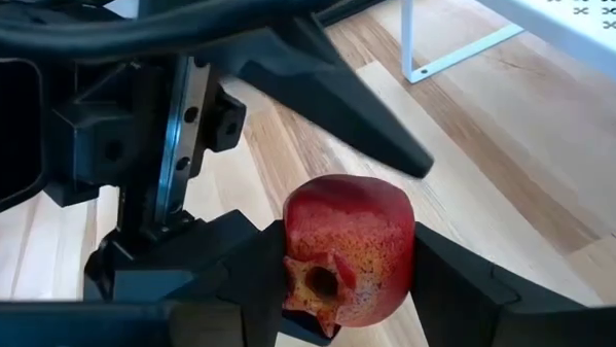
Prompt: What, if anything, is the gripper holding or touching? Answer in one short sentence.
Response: The gripper is holding a red pomegranate.

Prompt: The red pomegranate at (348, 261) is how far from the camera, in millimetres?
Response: 85

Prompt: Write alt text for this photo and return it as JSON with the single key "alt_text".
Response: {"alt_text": "A red pomegranate between the black fingers of a gripper, with a wooden surface behind it."}

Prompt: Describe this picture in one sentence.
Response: Black robotic gripper fingers surround a red pomegranate above a light wooden surface, with part of a white metal rack or stand in the top right corner.

